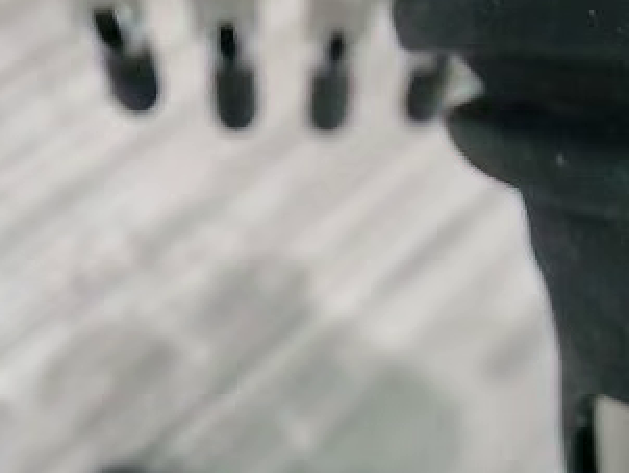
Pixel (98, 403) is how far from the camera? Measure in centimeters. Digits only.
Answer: 48.9
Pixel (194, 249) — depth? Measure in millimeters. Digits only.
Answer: 541
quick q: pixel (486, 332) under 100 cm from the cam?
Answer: Yes
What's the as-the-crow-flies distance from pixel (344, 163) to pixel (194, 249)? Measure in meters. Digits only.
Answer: 0.163
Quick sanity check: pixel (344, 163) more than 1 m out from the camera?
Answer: No
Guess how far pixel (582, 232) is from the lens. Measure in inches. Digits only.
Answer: 2.9
